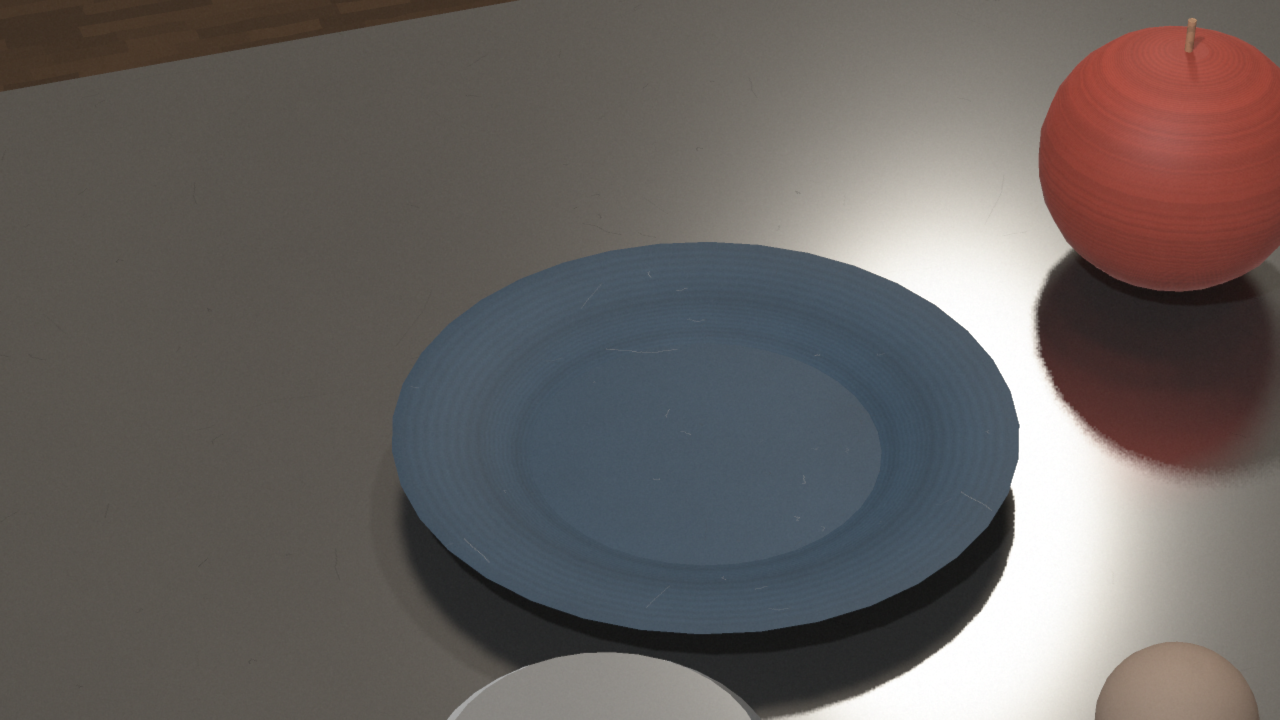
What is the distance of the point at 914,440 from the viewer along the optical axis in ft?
2.618

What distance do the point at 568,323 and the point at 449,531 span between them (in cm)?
10.4

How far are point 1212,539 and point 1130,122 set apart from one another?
0.129 meters

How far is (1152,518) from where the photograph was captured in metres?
0.782

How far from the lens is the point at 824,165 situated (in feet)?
3.039

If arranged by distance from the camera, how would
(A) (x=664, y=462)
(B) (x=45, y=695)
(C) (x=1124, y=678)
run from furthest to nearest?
(A) (x=664, y=462) > (B) (x=45, y=695) > (C) (x=1124, y=678)

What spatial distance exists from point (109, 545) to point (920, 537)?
0.731 ft

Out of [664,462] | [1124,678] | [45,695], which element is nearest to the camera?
[1124,678]

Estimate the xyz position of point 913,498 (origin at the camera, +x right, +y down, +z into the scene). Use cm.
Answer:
(7.5, 3.8, 77.4)

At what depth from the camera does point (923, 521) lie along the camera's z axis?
2.508 ft

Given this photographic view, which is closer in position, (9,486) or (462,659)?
(462,659)

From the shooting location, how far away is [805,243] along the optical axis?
0.891 metres

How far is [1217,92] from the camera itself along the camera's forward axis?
822 millimetres

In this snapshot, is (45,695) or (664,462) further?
(664,462)

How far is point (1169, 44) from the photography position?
83.8cm

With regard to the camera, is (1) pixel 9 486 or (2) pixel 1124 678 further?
(1) pixel 9 486

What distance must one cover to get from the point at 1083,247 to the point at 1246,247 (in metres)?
0.049

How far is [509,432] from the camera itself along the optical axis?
80.5 cm

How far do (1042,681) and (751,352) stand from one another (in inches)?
6.10

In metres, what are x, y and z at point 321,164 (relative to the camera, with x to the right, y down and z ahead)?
(-0.105, -0.065, 0.930)

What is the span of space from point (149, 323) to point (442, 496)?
0.138m

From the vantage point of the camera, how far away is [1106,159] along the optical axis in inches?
32.54

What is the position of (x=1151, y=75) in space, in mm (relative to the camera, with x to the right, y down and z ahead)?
(150, -84, 828)
